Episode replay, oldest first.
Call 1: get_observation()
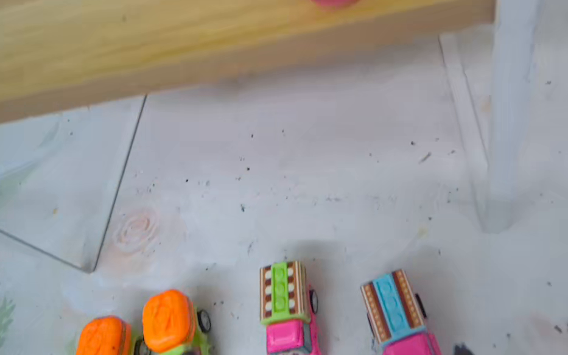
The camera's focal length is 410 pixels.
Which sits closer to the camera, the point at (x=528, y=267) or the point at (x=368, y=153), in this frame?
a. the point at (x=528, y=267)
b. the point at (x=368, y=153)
a. the point at (x=528, y=267)
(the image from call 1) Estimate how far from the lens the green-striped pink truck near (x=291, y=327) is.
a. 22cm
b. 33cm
a. 22cm
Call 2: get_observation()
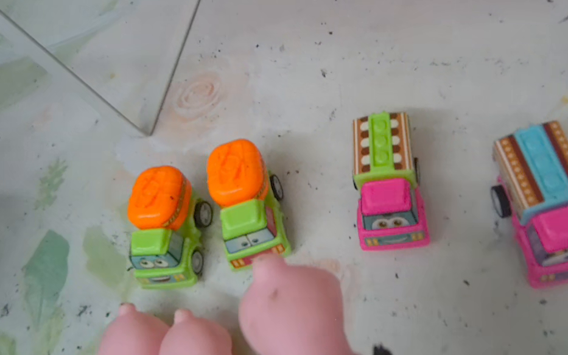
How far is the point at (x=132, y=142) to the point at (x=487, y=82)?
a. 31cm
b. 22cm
b. 22cm
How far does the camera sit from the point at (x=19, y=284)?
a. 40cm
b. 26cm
b. 26cm
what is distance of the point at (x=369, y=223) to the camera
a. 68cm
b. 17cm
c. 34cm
b. 17cm
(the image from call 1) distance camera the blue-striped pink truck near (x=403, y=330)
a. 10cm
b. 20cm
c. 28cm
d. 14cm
b. 20cm
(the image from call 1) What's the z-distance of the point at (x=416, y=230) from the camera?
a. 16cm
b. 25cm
b. 25cm
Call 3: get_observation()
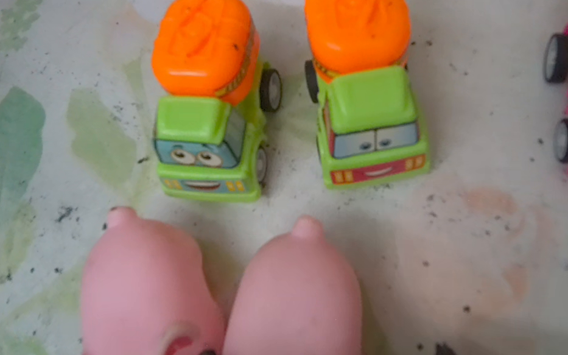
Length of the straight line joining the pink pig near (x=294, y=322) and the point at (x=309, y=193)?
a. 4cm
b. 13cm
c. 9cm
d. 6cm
a. 4cm
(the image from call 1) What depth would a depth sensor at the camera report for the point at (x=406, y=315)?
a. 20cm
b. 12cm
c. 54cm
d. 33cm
a. 20cm
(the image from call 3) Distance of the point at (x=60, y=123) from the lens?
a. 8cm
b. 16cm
b. 16cm
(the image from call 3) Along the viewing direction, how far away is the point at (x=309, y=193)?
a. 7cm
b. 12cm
b. 12cm
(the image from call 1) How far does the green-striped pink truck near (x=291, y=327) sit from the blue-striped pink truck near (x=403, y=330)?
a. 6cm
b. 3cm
a. 6cm
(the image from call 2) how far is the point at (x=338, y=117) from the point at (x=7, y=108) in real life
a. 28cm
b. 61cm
a. 28cm
